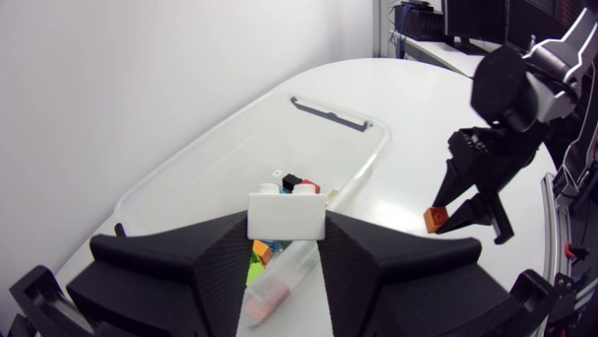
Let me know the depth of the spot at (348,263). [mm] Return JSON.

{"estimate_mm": 63}

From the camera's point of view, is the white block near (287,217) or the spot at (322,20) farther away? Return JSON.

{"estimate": "spot at (322,20)"}

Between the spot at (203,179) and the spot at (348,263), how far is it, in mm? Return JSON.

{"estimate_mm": 252}

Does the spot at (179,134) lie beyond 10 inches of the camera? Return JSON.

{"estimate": true}

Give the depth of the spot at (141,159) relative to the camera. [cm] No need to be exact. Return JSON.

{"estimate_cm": 45}

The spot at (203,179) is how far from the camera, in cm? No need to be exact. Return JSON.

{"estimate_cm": 27}

